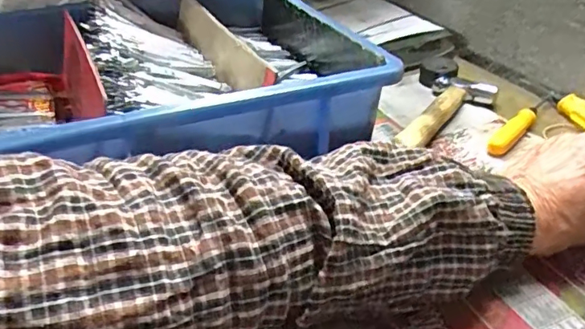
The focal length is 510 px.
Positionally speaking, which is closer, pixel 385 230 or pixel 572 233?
pixel 385 230

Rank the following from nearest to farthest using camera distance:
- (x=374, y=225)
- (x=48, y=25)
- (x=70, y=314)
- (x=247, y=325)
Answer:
(x=70, y=314) → (x=247, y=325) → (x=374, y=225) → (x=48, y=25)

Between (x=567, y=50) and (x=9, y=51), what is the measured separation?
55.6 centimetres

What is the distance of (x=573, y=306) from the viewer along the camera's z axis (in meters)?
0.295

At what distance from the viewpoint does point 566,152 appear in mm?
316

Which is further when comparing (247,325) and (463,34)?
(463,34)

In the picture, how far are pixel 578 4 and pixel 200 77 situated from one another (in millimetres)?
344

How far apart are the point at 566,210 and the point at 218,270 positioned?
212mm

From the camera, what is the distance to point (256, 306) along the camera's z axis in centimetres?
20.7

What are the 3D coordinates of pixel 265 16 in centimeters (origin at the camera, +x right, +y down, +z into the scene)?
(-3.1, -17.1, 58.3)

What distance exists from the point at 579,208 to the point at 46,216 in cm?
28.0

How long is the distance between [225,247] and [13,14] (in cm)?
44.5

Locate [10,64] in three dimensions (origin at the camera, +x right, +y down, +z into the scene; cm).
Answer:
(-29.8, -10.6, 52.4)

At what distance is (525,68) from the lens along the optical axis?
52.1 cm

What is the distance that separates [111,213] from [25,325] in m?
0.046

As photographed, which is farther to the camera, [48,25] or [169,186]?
[48,25]

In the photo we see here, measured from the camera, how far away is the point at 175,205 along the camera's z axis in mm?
207

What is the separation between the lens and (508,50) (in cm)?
54.6

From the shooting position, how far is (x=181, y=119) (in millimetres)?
333

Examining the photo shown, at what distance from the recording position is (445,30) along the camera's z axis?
22.84 inches

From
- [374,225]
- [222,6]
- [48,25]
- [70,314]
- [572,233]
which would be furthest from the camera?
[222,6]

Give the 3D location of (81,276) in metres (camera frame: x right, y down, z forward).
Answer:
(-0.072, 0.038, 0.170)

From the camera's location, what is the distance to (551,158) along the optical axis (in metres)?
0.321
